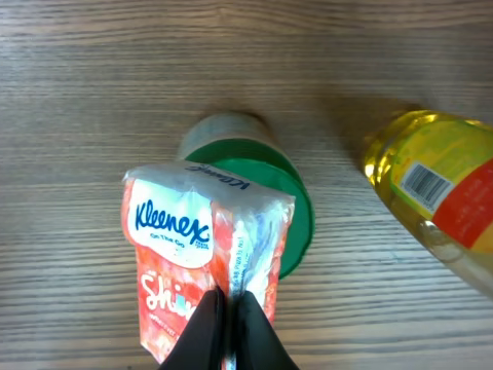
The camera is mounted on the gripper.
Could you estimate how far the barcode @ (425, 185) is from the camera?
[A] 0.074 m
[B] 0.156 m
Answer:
B
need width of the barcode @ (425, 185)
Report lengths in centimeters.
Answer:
1.5 cm
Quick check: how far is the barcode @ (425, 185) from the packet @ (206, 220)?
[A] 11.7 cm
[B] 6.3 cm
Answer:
A
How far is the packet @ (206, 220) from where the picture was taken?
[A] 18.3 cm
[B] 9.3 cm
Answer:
B
